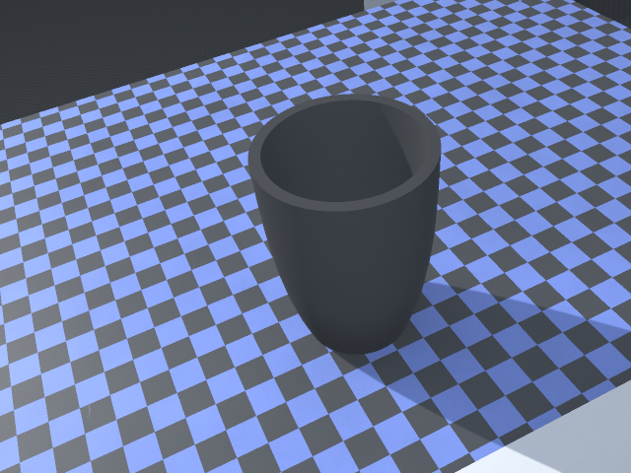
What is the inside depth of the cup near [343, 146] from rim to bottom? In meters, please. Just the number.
0.089
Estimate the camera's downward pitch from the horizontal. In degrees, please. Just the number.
44
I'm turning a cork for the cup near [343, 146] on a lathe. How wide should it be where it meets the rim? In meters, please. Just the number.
0.060
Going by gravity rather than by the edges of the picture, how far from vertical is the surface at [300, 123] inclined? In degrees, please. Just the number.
0
